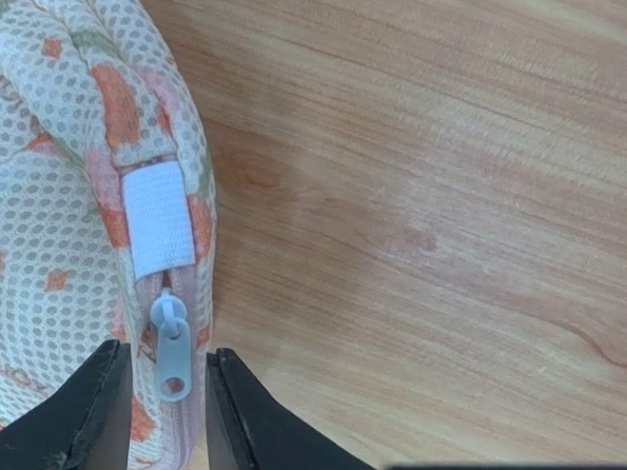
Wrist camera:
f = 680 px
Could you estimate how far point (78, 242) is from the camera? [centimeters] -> 15.6 cm
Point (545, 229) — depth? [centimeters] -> 18.9 cm
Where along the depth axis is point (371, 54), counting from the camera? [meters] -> 0.181 m
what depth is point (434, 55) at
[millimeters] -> 181 mm
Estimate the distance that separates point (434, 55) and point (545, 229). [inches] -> 2.1 in
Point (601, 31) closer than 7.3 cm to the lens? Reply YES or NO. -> NO
